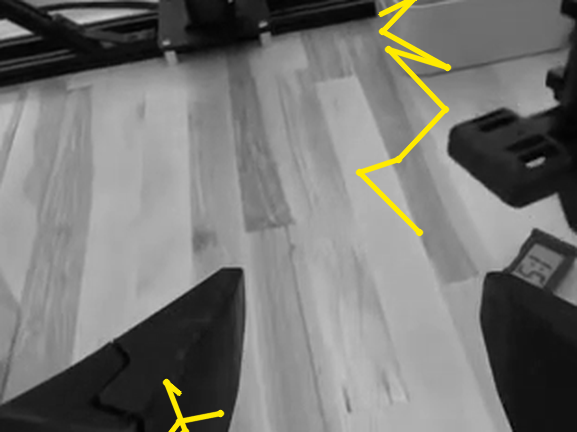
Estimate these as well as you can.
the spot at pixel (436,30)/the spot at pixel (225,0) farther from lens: spot at pixel (225,0)
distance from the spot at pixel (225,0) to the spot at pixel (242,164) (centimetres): 22.8
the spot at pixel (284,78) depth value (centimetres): 62.0
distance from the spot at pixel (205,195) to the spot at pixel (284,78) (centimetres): 17.4
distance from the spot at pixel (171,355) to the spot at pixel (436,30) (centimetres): 54.0
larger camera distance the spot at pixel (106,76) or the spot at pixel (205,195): spot at pixel (106,76)
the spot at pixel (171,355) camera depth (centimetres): 7.2
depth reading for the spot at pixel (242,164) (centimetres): 54.1
